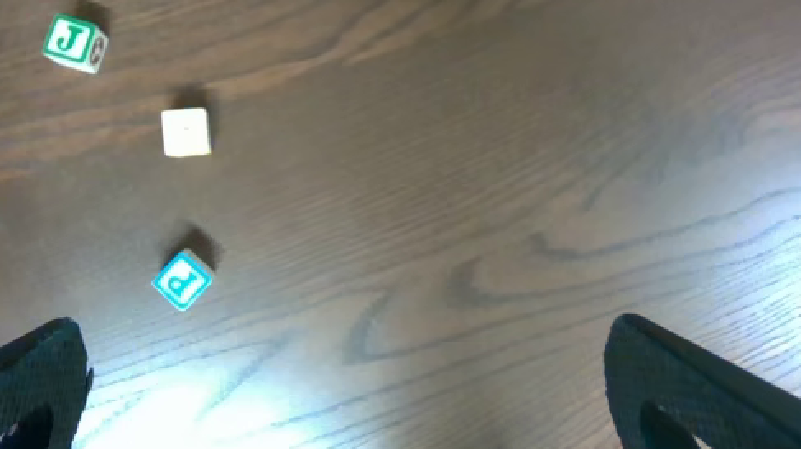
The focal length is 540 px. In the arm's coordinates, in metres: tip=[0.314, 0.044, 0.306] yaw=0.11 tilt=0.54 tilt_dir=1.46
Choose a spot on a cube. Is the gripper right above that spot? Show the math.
Cube: pixel (183, 280)
Spot straight below the gripper: (283, 248)
Offset right in the picture ≈ -0.070 m
Offset up in the picture ≈ -0.020 m
Picture right, in the arm's axes = (cos(yaw), sin(yaw)) = (cos(0.11), sin(0.11)) = (0.994, 0.110)
Picture up, in the arm's axes = (-sin(yaw), cos(yaw)) = (-0.110, 0.994)
Move = offset right × picture right + offset up × picture up = -0.070 × (0.994, 0.110) + (-0.020) × (-0.110, 0.994) = (-0.067, -0.028) m
New position = tip + move = (0.314, 0.044) + (-0.067, -0.028) = (0.247, 0.016) m
Distance to move = √((-0.067)² + (-0.028)²) = 0.073 m
Lined up (within 0.02 m)? 0.073 ≥ 0.02, so no
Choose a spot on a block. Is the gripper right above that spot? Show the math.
Block: pixel (76, 41)
Spot straight below the gripper: (283, 248)
Offset right in the picture ≈ -0.147 m
Offset up in the picture ≈ 0.143 m
Picture right, in the arm's axes = (cos(yaw), sin(yaw)) = (cos(0.11), sin(0.11)) = (0.994, 0.110)
Picture up, in the arm's axes = (-sin(yaw), cos(yaw)) = (-0.110, 0.994)
Move = offset right × picture right + offset up × picture up = -0.147 × (0.994, 0.110) + 0.143 × (-0.110, 0.994) = (-0.162, 0.126) m
New position = tip + move = (0.314, 0.044) + (-0.162, 0.126) = (0.152, 0.170) m
Distance to move = √((-0.162)² + 0.126²) = 0.205 m
Lined up (within 0.02 m)? 0.205 ≥ 0.02, so no
